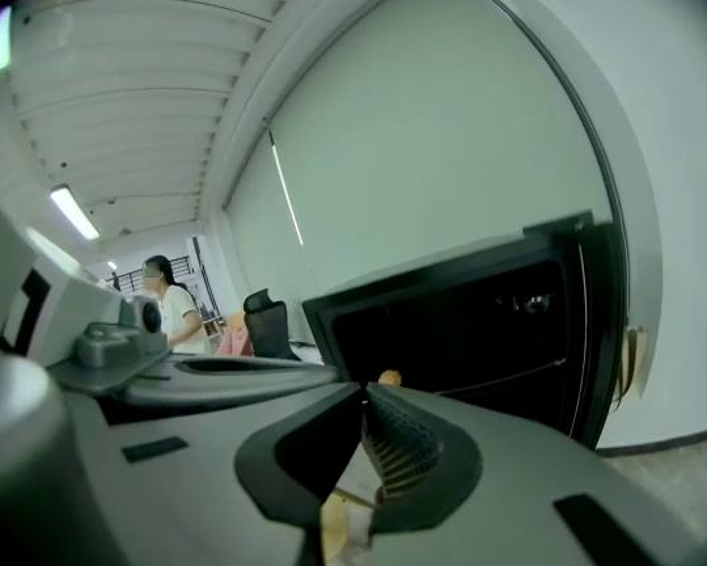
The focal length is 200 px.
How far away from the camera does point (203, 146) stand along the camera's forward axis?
1.707 m

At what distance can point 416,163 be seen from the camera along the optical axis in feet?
2.646

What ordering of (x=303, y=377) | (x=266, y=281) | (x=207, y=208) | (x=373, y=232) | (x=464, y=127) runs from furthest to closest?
1. (x=207, y=208)
2. (x=266, y=281)
3. (x=373, y=232)
4. (x=464, y=127)
5. (x=303, y=377)

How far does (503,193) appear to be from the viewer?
0.617 meters

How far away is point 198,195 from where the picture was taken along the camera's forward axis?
2.530 metres

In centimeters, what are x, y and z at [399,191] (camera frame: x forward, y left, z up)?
(90.5, -22.4, 45.0)

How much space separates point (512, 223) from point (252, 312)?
79.29 inches

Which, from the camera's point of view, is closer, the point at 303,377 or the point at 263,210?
the point at 303,377

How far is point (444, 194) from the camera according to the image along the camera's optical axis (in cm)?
77.4

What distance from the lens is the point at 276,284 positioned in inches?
81.58

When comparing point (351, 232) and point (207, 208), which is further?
point (207, 208)

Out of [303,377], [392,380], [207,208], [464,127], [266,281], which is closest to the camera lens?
[303,377]

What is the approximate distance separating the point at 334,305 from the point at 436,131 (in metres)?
0.908

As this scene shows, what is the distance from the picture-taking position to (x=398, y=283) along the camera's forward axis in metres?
0.238

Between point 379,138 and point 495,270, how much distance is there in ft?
3.286

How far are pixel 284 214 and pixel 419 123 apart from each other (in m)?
1.248

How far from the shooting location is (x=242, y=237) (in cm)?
241.6

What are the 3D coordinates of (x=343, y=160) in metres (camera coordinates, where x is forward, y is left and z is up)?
(1.064, 0.064, 0.724)

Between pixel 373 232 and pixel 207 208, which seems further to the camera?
pixel 207 208

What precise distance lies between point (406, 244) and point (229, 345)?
2084mm

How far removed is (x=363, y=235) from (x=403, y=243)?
0.261 metres

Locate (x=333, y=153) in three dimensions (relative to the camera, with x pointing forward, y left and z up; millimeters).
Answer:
(1095, 132, 794)

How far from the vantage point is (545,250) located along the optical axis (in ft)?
0.583
